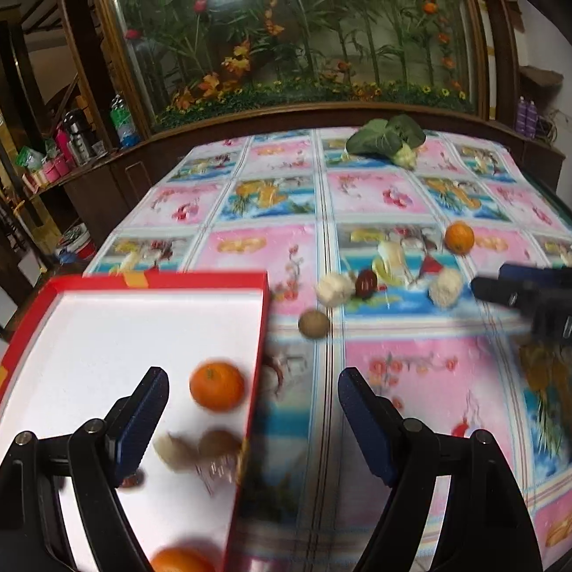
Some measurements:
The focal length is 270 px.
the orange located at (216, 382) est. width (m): 0.032
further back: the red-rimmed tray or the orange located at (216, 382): red-rimmed tray
